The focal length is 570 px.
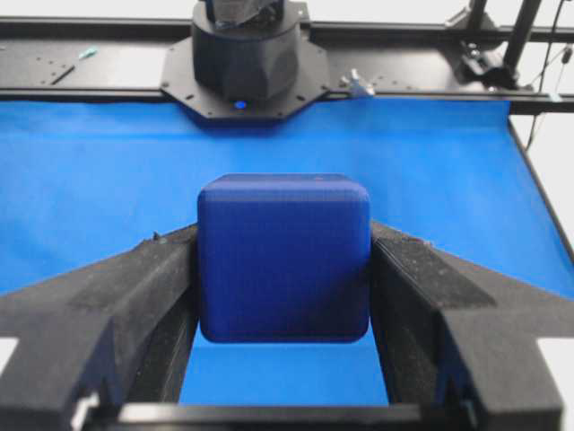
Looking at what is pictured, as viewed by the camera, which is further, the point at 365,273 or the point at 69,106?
the point at 69,106

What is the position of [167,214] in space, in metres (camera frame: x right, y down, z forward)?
(-0.108, 0.003, 0.561)

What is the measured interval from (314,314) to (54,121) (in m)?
0.578

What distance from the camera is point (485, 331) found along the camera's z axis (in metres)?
0.088

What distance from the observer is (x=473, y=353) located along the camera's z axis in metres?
0.087

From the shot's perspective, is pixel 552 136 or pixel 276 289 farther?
pixel 552 136

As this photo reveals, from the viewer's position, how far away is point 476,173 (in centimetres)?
61.8

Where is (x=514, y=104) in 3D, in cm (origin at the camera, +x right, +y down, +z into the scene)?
(28.7, -13.0, 68.9)

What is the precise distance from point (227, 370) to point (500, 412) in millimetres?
393

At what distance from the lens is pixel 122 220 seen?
1.818ft

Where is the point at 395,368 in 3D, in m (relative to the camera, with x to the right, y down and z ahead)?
(0.027, 0.036, 0.132)

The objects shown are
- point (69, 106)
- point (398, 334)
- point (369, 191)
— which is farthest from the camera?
point (69, 106)

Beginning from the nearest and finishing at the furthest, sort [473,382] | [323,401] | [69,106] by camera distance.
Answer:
[473,382], [323,401], [69,106]

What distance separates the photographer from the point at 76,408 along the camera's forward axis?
0.281 ft

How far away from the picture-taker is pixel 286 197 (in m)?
0.138

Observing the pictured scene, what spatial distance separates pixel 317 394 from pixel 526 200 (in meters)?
0.313

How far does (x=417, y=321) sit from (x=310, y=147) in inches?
20.98

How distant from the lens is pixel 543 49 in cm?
80.6

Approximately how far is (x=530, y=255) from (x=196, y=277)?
18.56 inches

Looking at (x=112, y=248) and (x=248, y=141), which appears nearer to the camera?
(x=112, y=248)

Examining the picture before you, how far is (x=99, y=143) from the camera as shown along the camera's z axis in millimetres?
625

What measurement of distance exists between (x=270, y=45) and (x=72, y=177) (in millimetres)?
251

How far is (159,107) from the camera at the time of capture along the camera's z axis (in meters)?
0.662
